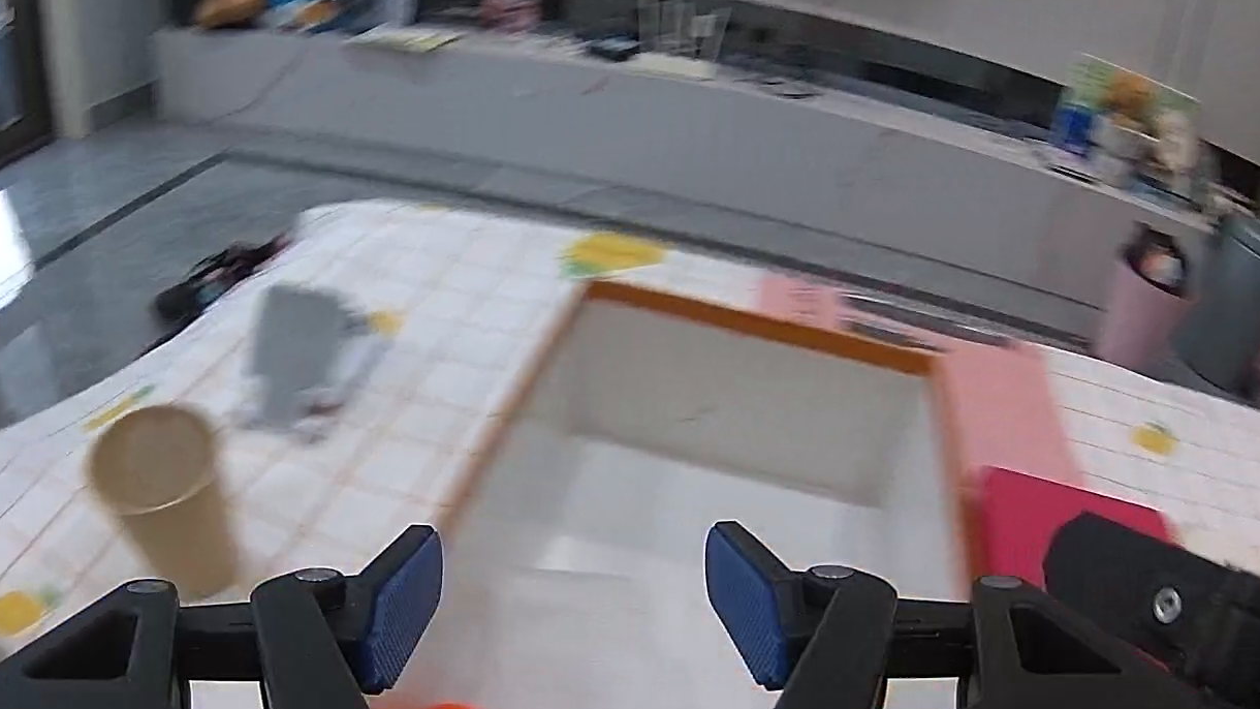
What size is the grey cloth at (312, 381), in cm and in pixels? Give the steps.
Physical span ≈ 9.6 cm
Edges: (304, 433), (328, 290)
Span in the image = √((328 - 304)² + (433 - 290)²) = 145 px
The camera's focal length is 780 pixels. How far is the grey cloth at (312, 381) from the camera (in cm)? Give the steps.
Distance = focal length · physical span / span in the image = 780 · 9.6 / 145 = 51.6 cm
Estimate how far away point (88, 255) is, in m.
1.49
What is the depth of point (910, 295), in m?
1.59
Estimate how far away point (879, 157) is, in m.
1.65
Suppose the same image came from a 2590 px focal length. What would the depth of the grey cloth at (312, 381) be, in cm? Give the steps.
Distance = focal length · physical span / span in the image = 2590 · 9.6 / 145 = 171.5 cm
